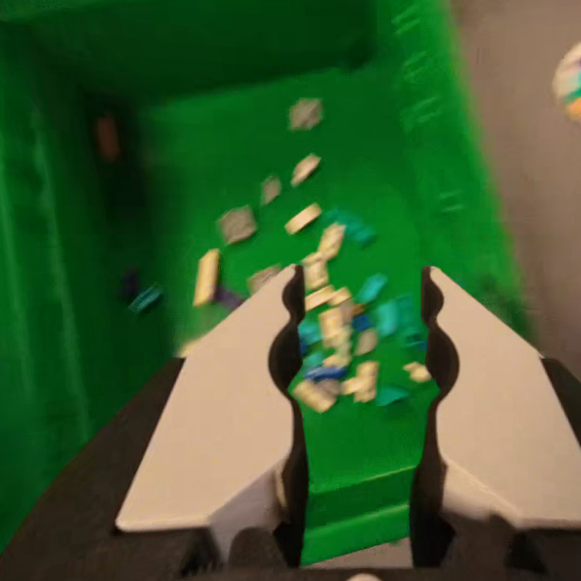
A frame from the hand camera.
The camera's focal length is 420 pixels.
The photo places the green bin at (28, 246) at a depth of 23 centimeters.
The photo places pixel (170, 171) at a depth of 29 centimeters.
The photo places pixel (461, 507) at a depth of 6 centimeters.
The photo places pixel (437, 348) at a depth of 10 centimeters.
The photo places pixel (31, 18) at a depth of 24 centimeters.
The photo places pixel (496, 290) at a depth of 16 centimeters.
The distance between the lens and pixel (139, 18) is 24 centimeters.
